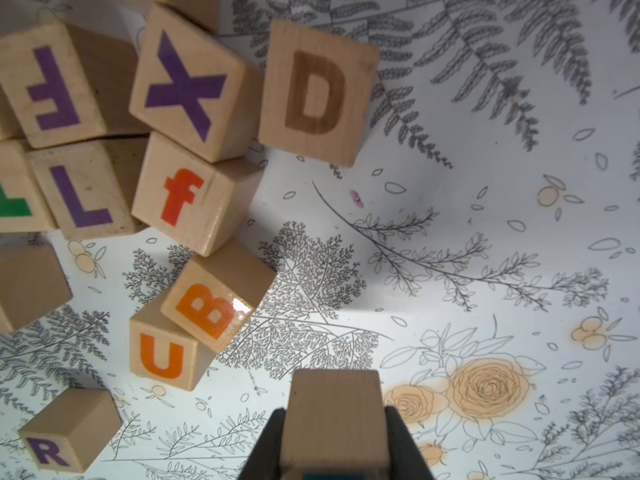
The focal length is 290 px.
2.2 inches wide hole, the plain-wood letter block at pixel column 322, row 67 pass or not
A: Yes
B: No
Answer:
A
